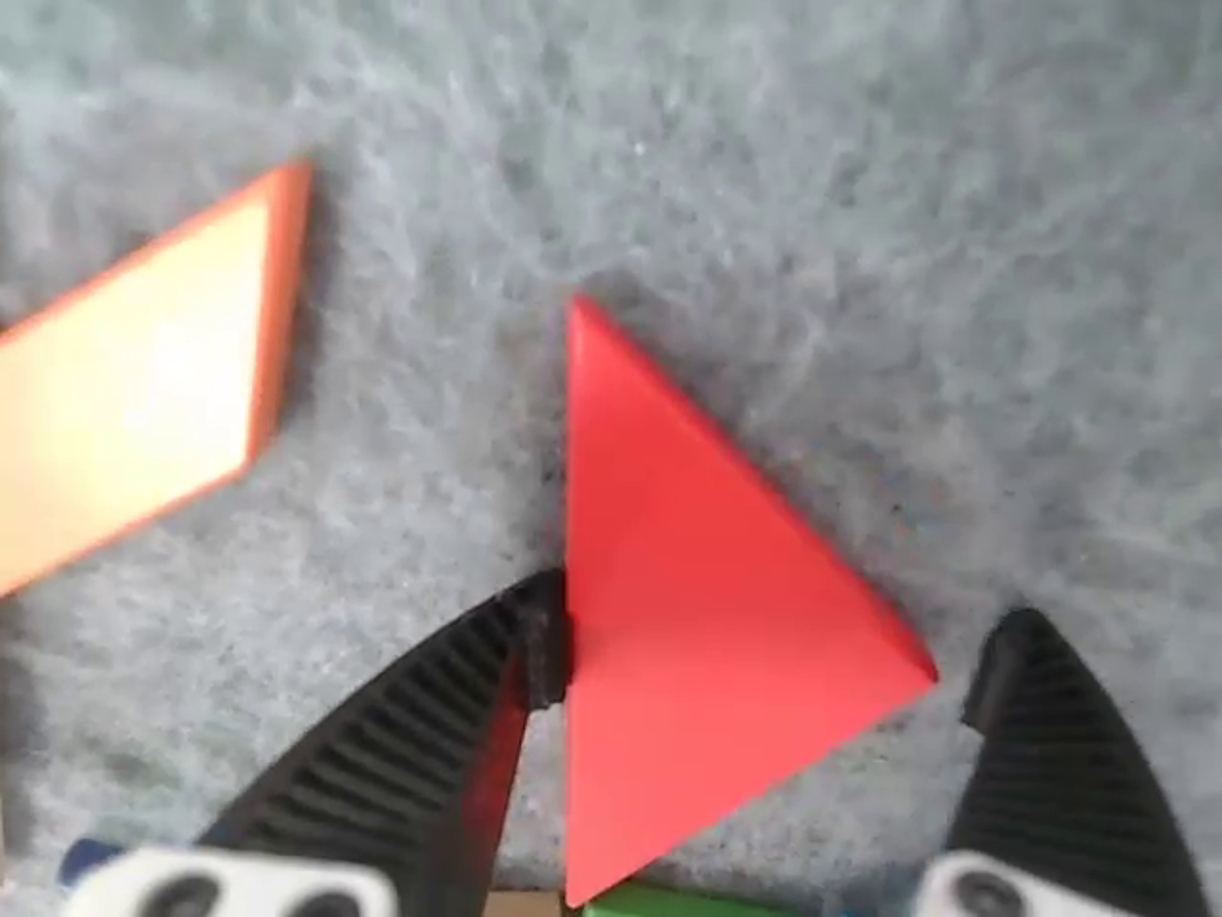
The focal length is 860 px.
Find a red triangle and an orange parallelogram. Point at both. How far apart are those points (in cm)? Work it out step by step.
Red triangle: at (736, 650), depth ≈ 11.2 cm
Orange parallelogram: at (142, 383), depth ≈ 9.6 cm
Gap across the image ≈ 7.6 cm
Depth gap = 11.2 − 9.6 = 1.6 cm
Total distance = √(gap across the image² + depth gap²) = √(7.6² + 1.6²) = 7.8 cm
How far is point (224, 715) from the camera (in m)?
0.130
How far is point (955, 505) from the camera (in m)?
0.110
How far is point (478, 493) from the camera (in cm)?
11.2
